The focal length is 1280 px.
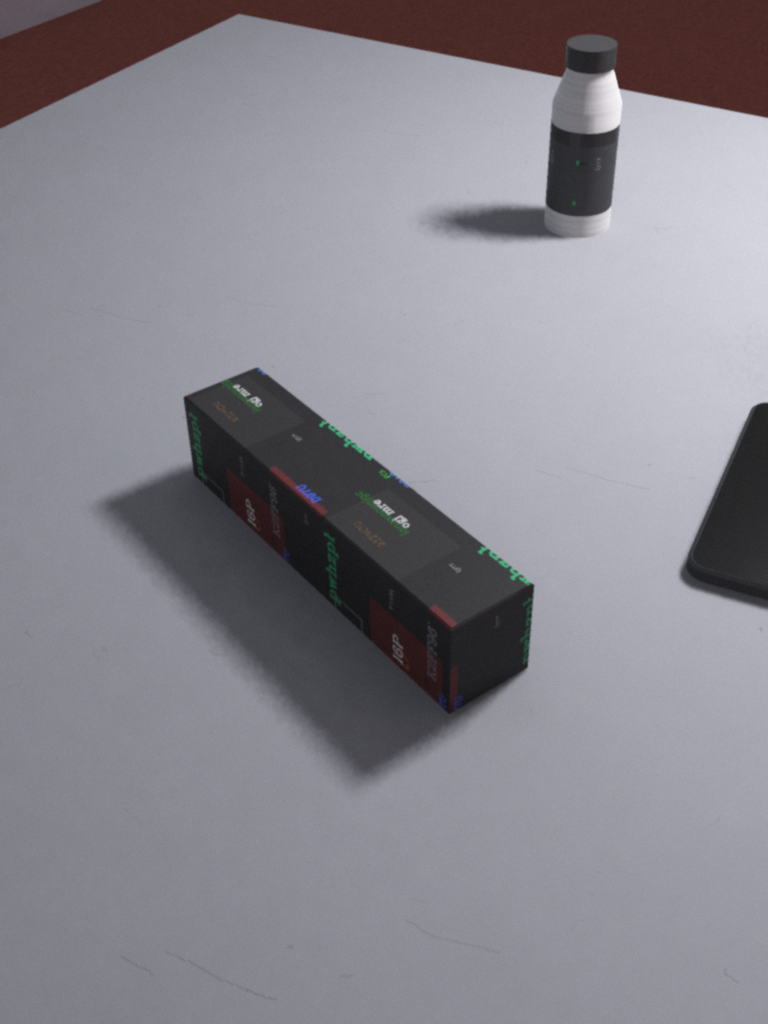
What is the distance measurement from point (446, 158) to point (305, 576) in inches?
17.96

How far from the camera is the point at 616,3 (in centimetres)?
406.6

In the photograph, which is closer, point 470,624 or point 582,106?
point 470,624

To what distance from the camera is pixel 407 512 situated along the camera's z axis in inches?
20.86

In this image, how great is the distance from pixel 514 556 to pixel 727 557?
0.09m

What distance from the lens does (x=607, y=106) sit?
76.8 cm

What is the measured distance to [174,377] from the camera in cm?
69.9

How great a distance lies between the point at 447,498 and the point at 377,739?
0.15 m

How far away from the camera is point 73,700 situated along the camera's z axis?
51.5 cm

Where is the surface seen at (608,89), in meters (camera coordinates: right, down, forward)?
(0.134, -0.253, 0.765)

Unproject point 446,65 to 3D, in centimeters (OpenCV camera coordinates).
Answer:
(5.2, -37.0, 106.0)

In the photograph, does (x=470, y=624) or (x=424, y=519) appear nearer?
(x=470, y=624)

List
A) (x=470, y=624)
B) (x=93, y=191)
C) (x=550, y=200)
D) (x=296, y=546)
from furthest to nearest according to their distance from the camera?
(x=93, y=191), (x=550, y=200), (x=296, y=546), (x=470, y=624)

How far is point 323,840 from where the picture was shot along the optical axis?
1.512 feet

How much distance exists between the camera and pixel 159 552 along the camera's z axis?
586mm

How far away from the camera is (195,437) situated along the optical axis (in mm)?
608

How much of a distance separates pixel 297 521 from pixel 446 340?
0.21 meters
